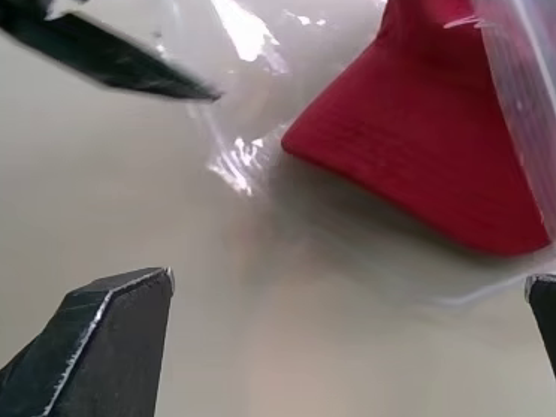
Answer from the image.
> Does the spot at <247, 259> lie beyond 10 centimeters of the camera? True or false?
true
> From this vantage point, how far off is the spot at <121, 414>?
The camera is 7.3 centimeters from the spot at <121, 414>.
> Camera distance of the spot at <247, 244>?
24.5 centimeters, roughly.
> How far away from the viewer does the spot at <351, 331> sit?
Maybe 20.9 centimeters.
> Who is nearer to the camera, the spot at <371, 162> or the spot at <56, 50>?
It looks like the spot at <56, 50> is nearer.
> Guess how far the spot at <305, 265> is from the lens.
Approximately 23.3 centimeters.
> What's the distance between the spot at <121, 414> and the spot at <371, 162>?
The distance is about 19.5 centimeters.
